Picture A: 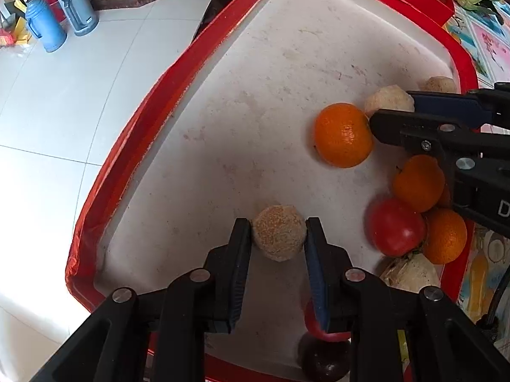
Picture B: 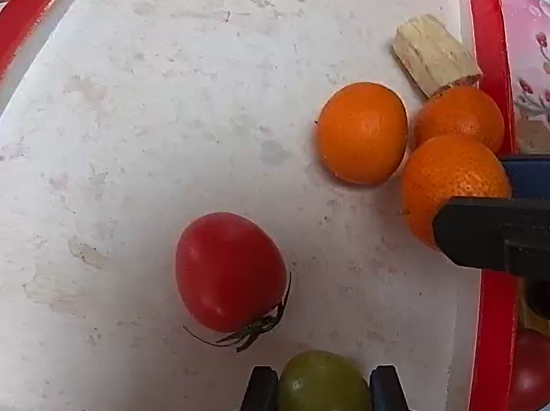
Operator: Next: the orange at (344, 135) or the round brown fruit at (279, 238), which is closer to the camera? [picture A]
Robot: The round brown fruit
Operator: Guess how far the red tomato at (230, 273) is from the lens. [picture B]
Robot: 11.5cm
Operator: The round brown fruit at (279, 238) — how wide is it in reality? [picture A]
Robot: 2.3cm
